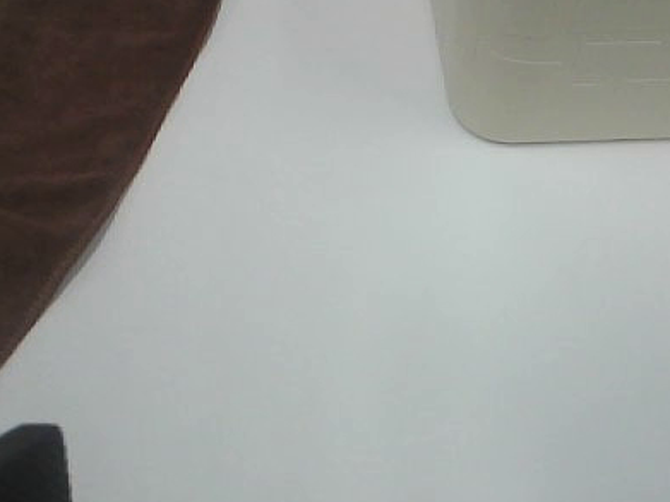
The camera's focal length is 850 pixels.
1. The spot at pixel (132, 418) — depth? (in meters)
0.380
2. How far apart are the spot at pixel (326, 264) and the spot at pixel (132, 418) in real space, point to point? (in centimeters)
11.3
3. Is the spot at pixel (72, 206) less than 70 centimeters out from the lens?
Yep
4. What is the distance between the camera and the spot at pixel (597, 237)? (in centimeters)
42.5
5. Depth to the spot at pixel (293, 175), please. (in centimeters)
45.1
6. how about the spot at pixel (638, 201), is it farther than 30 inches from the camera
Nope
